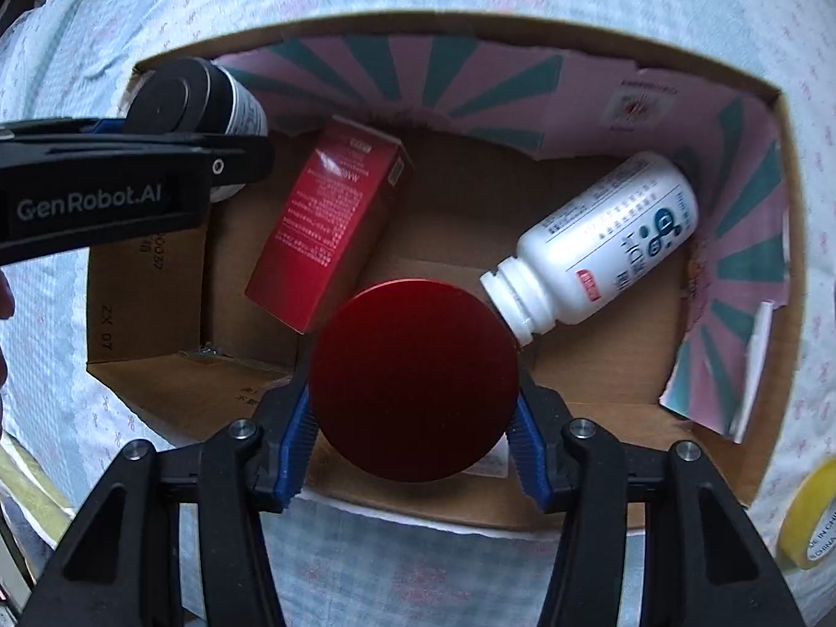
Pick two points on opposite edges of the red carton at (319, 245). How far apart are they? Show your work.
Actual size: about 10.5 cm
Endpoints: (282, 323), (375, 130)
Size in pixels = sqrt((375 - 282)^2 + (323 - 130)^2) = 214 px
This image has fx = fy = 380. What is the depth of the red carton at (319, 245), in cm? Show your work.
Depth = focal length * actual size / size in pixels = 380 * 10.5 / 214 = 18.6 cm
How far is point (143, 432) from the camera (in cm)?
24.7
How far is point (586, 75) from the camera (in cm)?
11.7
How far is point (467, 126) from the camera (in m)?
0.18
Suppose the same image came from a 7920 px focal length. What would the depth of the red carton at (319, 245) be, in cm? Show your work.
Depth = focal length * actual size / size in pixels = 7920 * 10.5 / 214 = 388.6 cm
